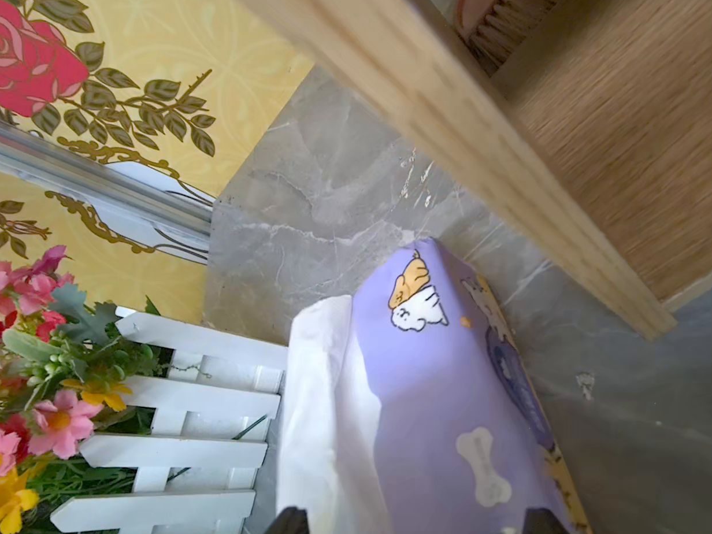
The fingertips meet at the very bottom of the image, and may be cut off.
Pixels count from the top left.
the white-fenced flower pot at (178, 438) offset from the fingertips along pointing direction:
13.9 centimeters
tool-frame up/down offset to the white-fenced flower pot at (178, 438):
10.9 centimeters down
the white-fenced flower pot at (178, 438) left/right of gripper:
left
